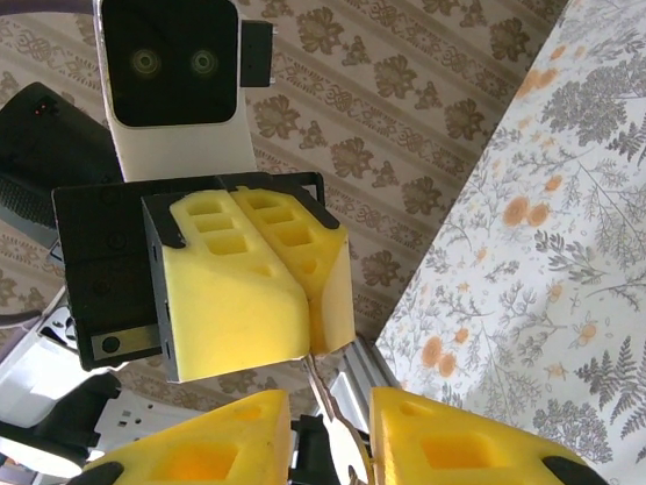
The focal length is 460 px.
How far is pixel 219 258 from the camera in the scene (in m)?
0.107

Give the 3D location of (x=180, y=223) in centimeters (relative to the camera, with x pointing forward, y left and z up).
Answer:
(12.2, 3.8, 0.5)

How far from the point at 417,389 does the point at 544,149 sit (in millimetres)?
334

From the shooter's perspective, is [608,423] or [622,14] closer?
[608,423]

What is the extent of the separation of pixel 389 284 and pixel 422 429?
2.399 ft

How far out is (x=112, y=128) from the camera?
15.3 centimetres

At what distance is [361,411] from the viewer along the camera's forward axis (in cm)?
67.0

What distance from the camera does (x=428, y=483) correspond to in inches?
2.30

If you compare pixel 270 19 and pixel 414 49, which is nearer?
pixel 270 19

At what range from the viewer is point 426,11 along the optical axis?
687 mm

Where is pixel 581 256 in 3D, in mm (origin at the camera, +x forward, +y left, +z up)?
(428, -246, -13)

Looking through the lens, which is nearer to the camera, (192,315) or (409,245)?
(192,315)

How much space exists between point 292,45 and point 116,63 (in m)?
0.576

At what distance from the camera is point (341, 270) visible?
0.379ft

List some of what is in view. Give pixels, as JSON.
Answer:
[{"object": "thin metal key", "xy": [338, 440]}]

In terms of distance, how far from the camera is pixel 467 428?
0.072 metres

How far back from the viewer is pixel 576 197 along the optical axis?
46.6cm

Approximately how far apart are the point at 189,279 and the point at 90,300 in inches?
2.64
